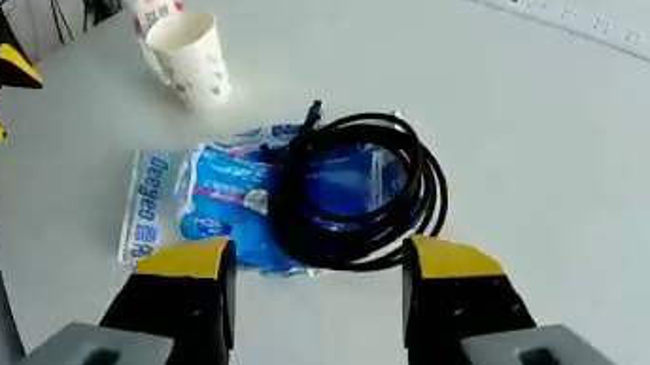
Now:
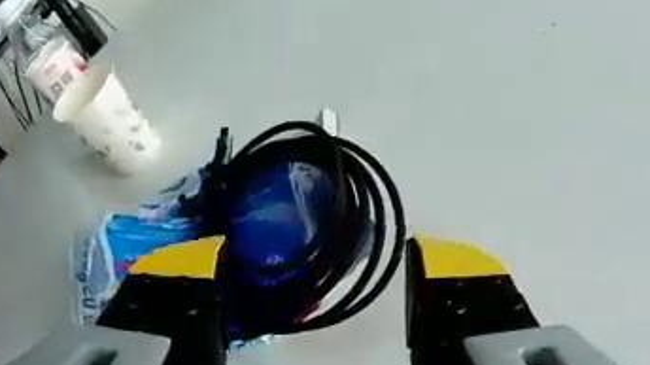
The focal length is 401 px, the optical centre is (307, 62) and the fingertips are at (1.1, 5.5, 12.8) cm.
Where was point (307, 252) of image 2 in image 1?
[374, 214]
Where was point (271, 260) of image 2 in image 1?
[339, 212]
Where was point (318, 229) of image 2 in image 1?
[388, 199]
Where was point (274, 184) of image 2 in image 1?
[352, 156]
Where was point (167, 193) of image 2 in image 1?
[241, 138]
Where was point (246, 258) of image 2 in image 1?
[315, 206]
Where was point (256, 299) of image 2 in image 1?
[320, 240]
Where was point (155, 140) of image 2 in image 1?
[228, 88]
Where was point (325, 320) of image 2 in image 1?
[372, 265]
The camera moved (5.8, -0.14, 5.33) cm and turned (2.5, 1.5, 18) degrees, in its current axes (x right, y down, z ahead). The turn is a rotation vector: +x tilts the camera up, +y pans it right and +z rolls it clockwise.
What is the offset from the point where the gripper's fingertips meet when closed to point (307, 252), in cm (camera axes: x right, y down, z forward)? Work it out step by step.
Same point in image 1: (374, 214)
Lens distortion: too large to triangulate
Depth ≈ 15.0 cm
Right of the camera ≈ 0.0 cm
Down from the camera ≈ 7.7 cm
From the fingertips = (right, down, depth) − fingertips = (0.0, 7.7, 15.0) − (1.1, 5.5, 12.8) = (-1.1, 2.2, 2.2) cm
If I closed now, would that point be between the fingertips? no
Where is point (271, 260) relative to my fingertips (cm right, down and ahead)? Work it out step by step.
Same point in image 1: (339, 212)
Lens distortion: too large to triangulate
Depth ≈ 16.4 cm
Right of the camera ≈ -1.6 cm
Down from the camera ≈ 8.9 cm
From the fingertips = (right, down, depth) − fingertips = (-1.6, 8.9, 16.4) − (1.1, 5.5, 12.8) = (-2.7, 3.4, 3.6) cm
If I closed now, would that point be between the fingertips? no
